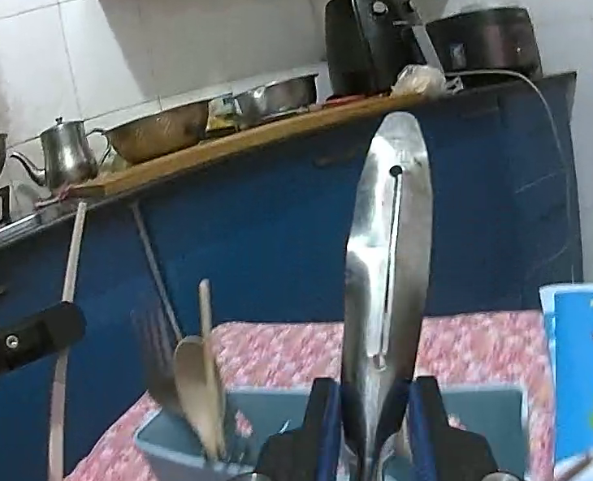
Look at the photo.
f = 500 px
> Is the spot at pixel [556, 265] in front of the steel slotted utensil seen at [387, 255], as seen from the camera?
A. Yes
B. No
B
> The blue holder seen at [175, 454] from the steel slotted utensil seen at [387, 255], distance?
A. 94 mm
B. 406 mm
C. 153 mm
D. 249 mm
C
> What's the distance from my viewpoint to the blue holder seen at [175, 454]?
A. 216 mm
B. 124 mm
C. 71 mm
A
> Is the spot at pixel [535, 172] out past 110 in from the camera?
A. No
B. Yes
A
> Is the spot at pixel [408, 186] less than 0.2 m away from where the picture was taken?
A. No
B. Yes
B
